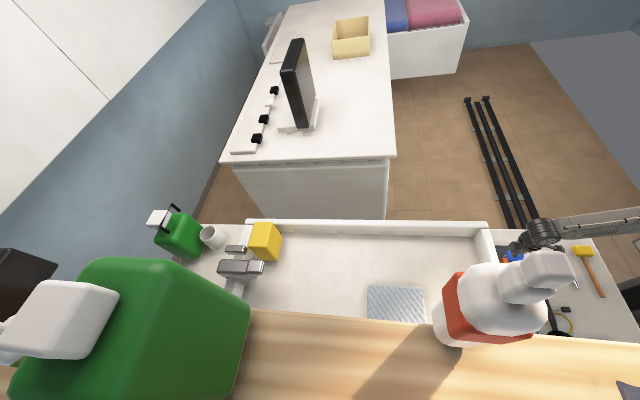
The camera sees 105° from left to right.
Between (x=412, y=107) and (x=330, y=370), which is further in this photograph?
(x=412, y=107)

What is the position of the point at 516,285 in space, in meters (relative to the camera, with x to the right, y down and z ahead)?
(0.185, 0.081, 0.233)

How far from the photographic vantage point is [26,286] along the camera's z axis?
25.88 inches

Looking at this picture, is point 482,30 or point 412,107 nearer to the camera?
point 412,107

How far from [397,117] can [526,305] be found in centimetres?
316.3

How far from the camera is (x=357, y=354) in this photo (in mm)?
479

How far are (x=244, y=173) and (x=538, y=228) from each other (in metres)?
1.425

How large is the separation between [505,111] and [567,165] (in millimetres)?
891

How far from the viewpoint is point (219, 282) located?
4.208 feet

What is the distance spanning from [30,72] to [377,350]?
1890 mm

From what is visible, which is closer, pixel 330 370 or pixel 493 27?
pixel 330 370

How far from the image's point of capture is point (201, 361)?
37.7 centimetres

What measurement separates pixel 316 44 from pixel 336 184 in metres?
1.393

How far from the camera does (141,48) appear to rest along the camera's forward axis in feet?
5.773

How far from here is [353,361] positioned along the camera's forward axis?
47.4 centimetres

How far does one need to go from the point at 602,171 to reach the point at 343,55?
2.540 metres

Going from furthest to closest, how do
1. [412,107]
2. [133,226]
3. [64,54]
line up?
[412,107] → [133,226] → [64,54]

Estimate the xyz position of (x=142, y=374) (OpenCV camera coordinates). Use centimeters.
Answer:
(-20.2, 19.8, 28.1)

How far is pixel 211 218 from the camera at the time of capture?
106.57 inches

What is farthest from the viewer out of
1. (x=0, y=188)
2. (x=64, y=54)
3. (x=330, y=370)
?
(x=64, y=54)

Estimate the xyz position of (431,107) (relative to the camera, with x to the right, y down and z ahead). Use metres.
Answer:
(1.401, -1.162, 3.102)

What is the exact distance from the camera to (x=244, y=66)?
3.787 meters

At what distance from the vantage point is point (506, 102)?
9.596 feet
